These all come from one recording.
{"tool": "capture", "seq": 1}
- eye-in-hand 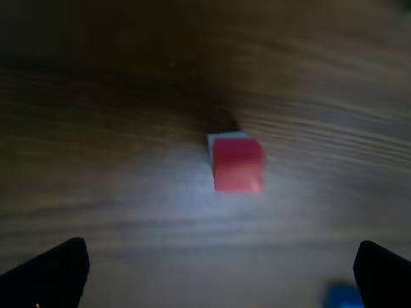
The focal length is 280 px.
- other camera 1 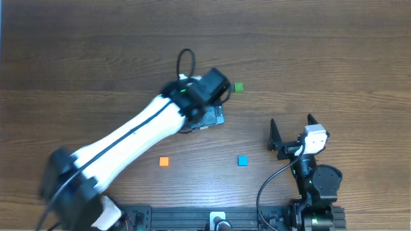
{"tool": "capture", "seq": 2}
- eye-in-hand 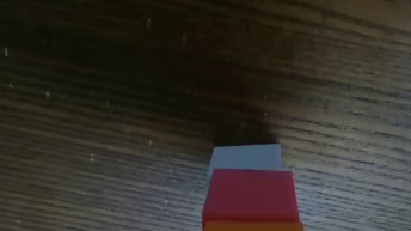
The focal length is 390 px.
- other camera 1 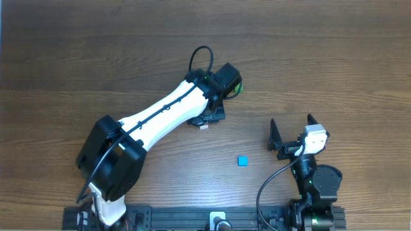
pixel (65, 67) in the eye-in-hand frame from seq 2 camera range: 15 cm
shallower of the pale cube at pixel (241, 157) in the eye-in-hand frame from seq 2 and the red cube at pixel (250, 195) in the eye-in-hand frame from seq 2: the red cube
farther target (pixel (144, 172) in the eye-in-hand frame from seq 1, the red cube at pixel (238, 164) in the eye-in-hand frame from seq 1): pixel (144, 172) in the eye-in-hand frame from seq 1
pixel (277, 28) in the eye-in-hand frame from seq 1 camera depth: 19 cm
